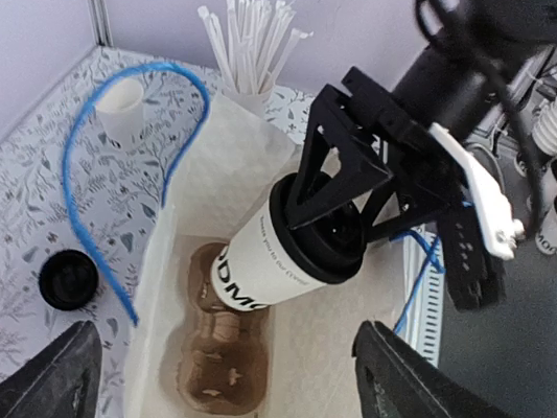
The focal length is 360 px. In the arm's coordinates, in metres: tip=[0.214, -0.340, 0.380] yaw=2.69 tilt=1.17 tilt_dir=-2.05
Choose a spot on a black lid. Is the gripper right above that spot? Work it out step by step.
Black lid: at (68, 277)
Spot straight below the gripper: (212, 404)
Error right in the picture ~ -0.211 m
Error up in the picture ~ 0.160 m
Picture right, in the arm's axes = (cos(yaw), sin(yaw)) = (cos(2.69), sin(2.69)) = (-0.900, 0.436)
Picture up, in the arm's axes = (-sin(yaw), cos(yaw)) = (-0.436, -0.900)
Move = error right * picture right + error up * picture up = -0.211 * (-0.900, 0.436) + 0.160 * (-0.436, -0.900) = (0.120, -0.236) m
Goal = tip + move = (0.214, -0.340) + (0.120, -0.236) = (0.334, -0.576) m
Distance to move = sqrt(0.120**2 + (-0.236)**2) = 0.265 m
Lined up (within 0.02 m)? 0.265 >= 0.02, so no
